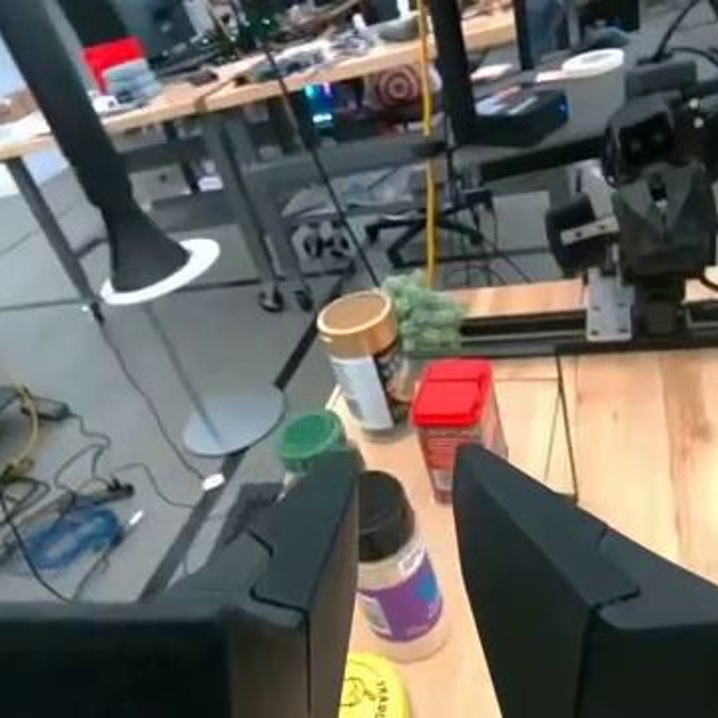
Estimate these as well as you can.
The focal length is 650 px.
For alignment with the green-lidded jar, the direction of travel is left.
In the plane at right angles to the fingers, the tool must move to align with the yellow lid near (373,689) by 3 millimetres left and 145 millimetres down.
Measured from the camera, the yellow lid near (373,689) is 246 millimetres away.
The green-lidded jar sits 388 millimetres from the camera.
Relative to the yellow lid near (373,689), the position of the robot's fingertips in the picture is higher.
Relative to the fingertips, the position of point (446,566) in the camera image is lower.
